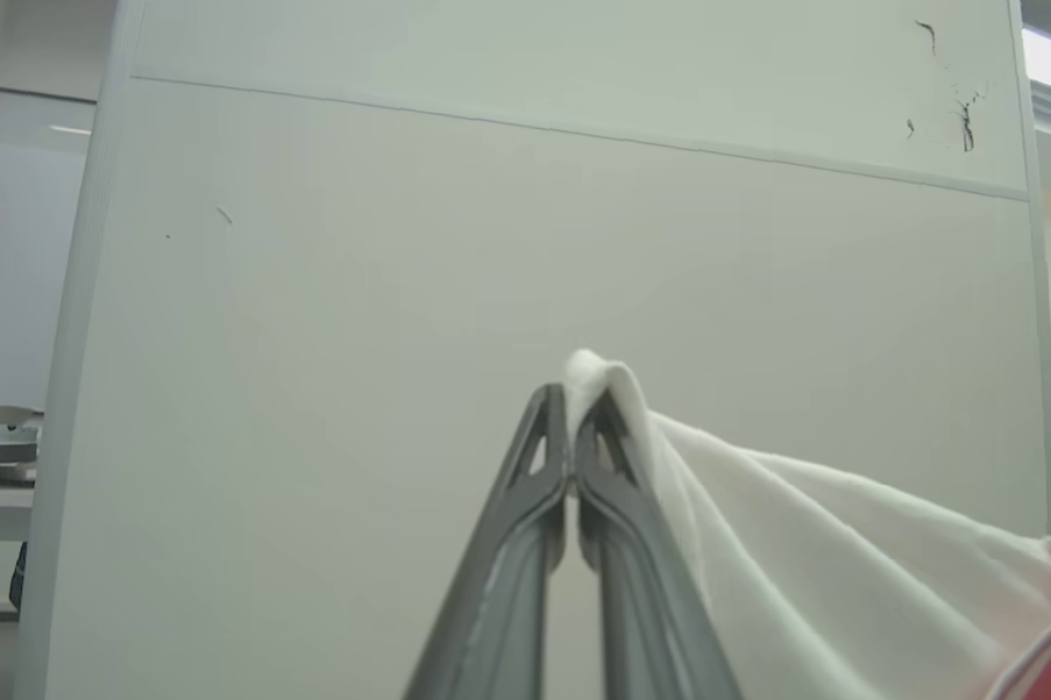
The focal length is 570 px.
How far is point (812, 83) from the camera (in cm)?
68.7
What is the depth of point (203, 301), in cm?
53.9
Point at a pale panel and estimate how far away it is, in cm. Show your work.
Pixel: (503, 256)
Endpoints: (52, 382), (1046, 382)
Size in pixels = 1046 - 52 = 994 px
Actual size ≈ 111.7 cm
Depth = focal length * actual size / size in pixels = 570 * 111.7 / 994 = 64.1 cm
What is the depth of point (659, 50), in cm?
65.2
